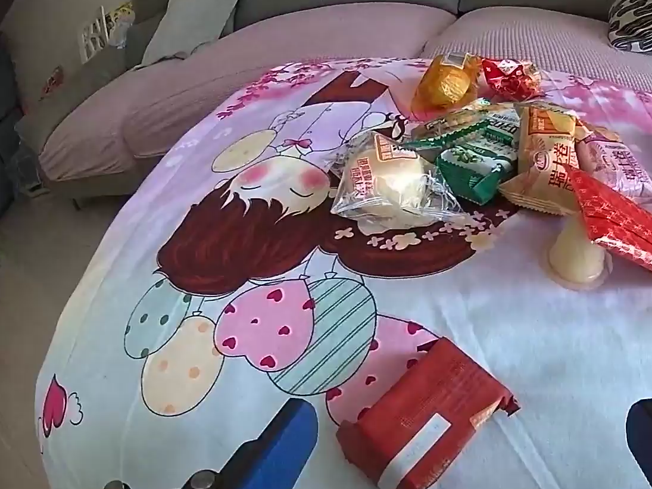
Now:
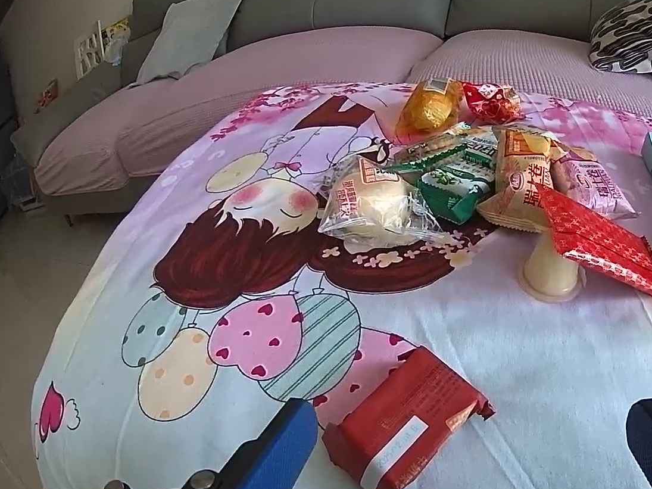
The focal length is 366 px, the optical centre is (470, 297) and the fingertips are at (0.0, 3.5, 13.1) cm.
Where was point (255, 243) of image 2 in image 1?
[264, 224]
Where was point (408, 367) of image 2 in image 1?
[430, 359]
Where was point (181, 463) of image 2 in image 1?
[187, 460]
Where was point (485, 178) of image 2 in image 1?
[508, 156]
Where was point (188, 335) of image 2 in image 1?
[193, 323]
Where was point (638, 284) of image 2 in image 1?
out of view
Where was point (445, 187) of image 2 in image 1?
[465, 166]
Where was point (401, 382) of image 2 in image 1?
[422, 376]
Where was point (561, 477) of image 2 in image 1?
[586, 476]
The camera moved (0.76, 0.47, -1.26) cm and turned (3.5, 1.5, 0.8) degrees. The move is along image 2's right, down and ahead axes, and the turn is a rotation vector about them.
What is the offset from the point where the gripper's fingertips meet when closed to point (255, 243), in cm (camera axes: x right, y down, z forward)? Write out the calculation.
Same point in image 1: (264, 224)
Lens distortion: too large to triangulate
Depth by eye ≈ 24.1 cm
Right of the camera ≈ -16.2 cm
Down from the camera ≈ -4.1 cm
From the fingertips = (right, down, depth) − fingertips = (-16.2, -4.1, 24.1) − (0.0, 3.5, 13.1) = (-16.2, -7.6, 11.0) cm
Would closing now pinch that exact spot? no
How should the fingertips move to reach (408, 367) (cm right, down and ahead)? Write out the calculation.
Same point in image 1: (430, 359)
Lens distortion: small
Corrected for the turn = (430, 359) rotated by (-3.5, -1.5, -0.8) degrees = (421, 383)
Shift in y = 383 − 367 = 16 px
Pixels from centre = 383 − 297 = 86 px
Depth = (focal length × move down − pixels from centre × move ahead) / shift = (366 × 0.47 − 86 × (-1.26)) / 16 = (172.02 − (-108.36)) / 16 = 280.38 / 16 = 17.5 cm
Right of the camera = (x − centre x) × depth / focal length = (408 − 470) × 17.5 / 366 = -3.0 cm
Down from the camera = (y − centre y) × depth / focal length = (367 − 297) × 17.5 / 366 = 3.3 cm
From the fingertips = (right, down, depth) − fingertips = (-3.0, 3.3, 17.5) − (0.0, 3.5, 13.1) = (-3.0, -0.2, 4.4) cm
Would closing now pinch that exact spot? no
